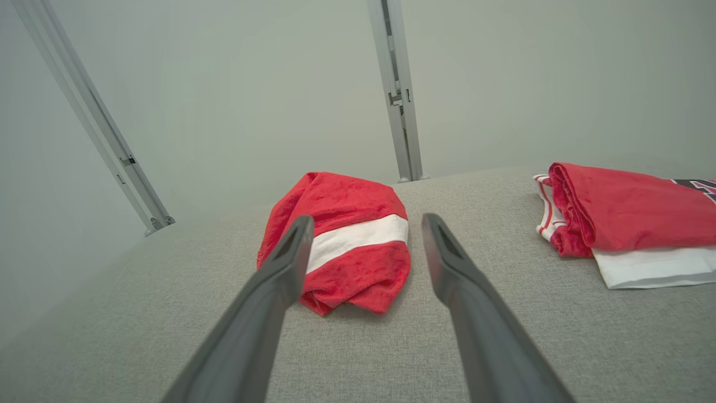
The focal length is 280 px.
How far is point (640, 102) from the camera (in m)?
0.654
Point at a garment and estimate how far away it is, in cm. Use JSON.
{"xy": [359, 261], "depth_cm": 26.5}
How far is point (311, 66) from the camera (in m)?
0.781
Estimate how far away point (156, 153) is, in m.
1.005
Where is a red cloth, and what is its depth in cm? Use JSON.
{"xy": [630, 211], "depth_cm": 26.5}
